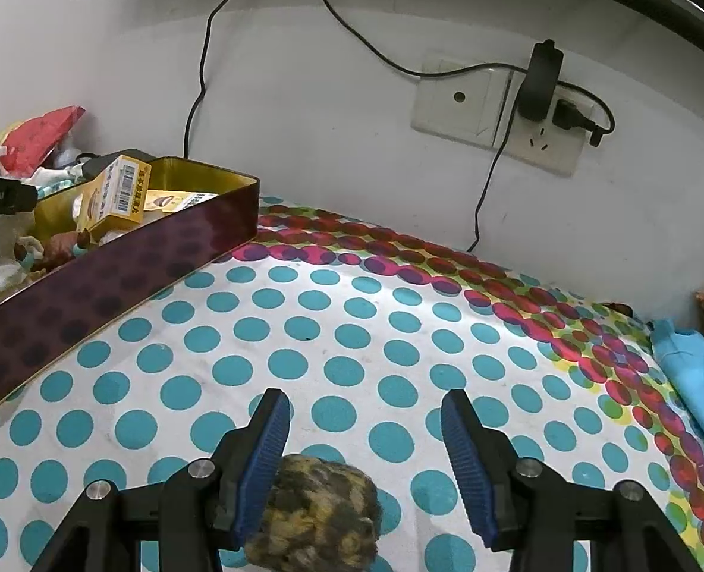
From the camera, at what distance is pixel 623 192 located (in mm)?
292

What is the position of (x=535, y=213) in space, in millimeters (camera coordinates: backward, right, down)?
(-342, 190, -78)

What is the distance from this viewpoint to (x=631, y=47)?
219mm

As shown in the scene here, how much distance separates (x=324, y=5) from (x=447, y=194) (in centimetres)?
25.5

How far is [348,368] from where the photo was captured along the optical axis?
220 mm

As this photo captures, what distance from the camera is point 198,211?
25.9 centimetres

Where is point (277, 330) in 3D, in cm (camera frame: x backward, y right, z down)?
(-23.9, -4.9, 2.9)

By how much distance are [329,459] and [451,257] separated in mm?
262

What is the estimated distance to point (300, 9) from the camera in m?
0.32

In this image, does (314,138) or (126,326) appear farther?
(314,138)

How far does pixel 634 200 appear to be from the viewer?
0.29 meters

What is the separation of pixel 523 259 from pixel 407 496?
0.30 meters

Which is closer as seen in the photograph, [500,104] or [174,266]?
[174,266]

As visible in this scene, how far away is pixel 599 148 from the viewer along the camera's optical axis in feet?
0.93

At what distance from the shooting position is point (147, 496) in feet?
0.21

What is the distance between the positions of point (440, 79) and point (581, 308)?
274 millimetres

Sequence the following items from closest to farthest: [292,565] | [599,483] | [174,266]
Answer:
[292,565] → [599,483] → [174,266]

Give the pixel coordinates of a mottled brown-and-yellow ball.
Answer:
[314, 525]
